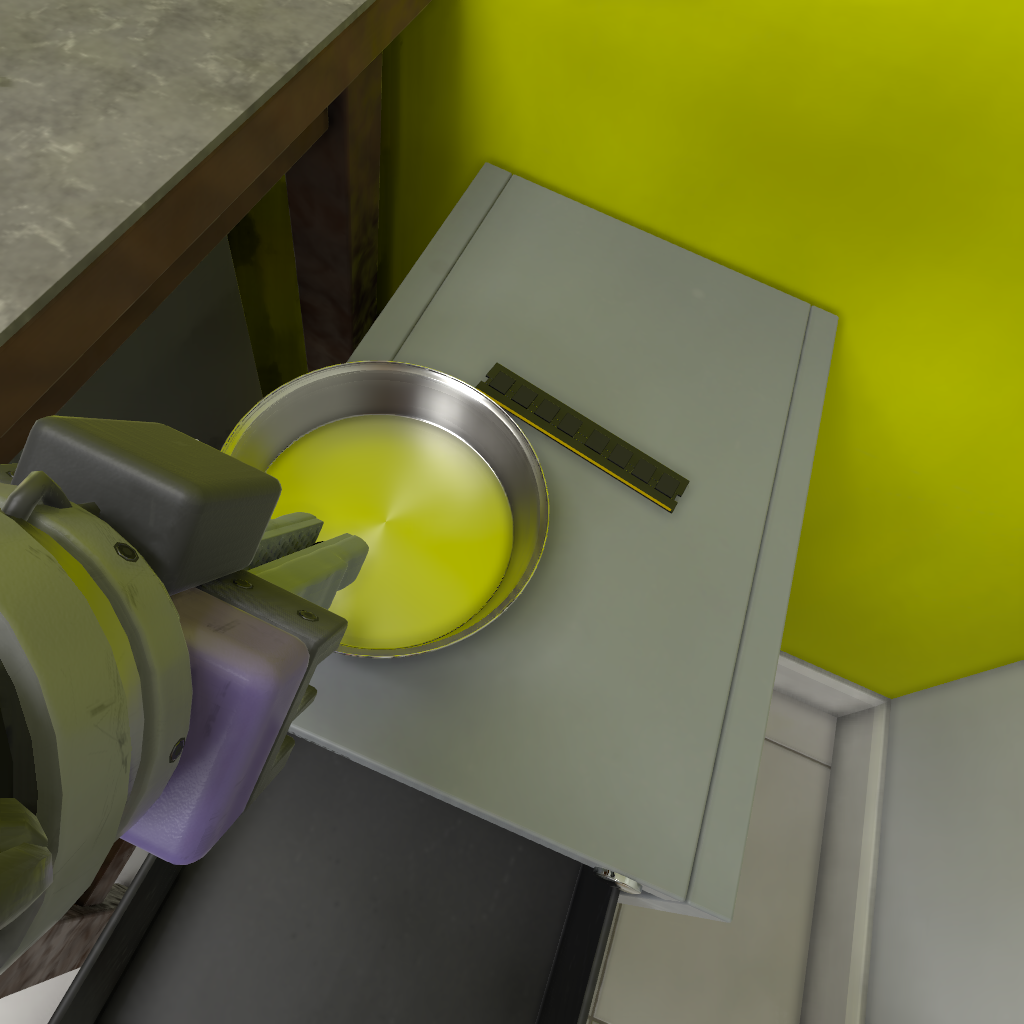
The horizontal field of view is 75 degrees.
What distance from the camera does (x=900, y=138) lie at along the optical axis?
38.3cm

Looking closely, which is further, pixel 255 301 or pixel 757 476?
pixel 255 301

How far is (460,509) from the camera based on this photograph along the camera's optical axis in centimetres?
33.7

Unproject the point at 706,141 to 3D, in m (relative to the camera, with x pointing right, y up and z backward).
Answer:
(0.123, 0.235, -0.423)

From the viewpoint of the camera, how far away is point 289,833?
0.36 m

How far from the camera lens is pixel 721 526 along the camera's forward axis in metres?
0.38

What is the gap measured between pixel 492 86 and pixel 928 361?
0.37m

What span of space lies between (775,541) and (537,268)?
23.2 centimetres

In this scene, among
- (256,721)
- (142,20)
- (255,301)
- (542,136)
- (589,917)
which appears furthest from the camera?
(255,301)

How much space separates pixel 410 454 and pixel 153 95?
0.18 metres

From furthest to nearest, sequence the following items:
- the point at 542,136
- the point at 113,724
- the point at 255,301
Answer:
the point at 255,301, the point at 542,136, the point at 113,724

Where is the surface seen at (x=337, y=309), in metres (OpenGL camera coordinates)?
(-0.147, 0.170, -0.560)

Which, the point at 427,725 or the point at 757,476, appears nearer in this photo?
the point at 427,725

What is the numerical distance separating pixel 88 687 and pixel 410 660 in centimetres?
23.4

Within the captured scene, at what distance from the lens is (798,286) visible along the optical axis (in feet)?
1.57

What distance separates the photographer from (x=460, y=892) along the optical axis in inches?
14.27

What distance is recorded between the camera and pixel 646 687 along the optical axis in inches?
12.83

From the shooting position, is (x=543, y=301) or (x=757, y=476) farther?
(x=543, y=301)

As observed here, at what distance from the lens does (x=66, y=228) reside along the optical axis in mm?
223

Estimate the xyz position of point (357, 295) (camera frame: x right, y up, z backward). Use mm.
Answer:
(-128, 180, -554)

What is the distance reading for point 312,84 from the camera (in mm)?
303

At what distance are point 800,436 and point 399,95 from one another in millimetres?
364

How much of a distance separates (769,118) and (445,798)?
419 mm
